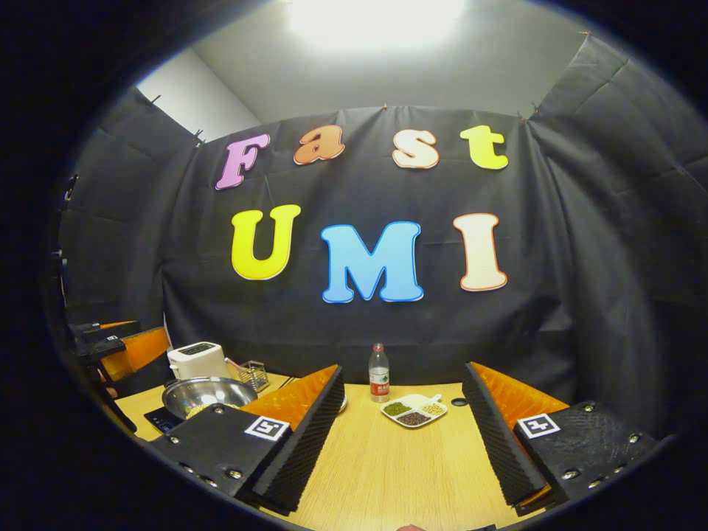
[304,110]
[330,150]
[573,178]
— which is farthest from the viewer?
[304,110]

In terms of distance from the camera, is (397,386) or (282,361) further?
(282,361)

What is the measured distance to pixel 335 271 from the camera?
0.823 m

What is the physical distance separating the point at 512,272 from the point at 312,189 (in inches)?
32.19

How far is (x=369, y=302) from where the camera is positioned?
790mm

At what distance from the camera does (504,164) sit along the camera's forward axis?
744 millimetres

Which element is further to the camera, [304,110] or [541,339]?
[304,110]

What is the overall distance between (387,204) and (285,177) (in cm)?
46.2

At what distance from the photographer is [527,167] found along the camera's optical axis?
70.8cm

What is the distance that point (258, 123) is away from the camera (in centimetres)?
253.3

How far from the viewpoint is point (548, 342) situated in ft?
1.865

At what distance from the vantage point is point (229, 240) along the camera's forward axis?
927mm

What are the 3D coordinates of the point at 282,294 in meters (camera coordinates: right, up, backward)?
(-0.269, -0.120, -0.853)

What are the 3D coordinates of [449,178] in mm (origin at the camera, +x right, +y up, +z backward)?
(343, 374, -781)

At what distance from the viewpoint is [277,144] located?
37.82 inches

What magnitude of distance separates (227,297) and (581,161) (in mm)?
1516

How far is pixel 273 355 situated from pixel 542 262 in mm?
1078
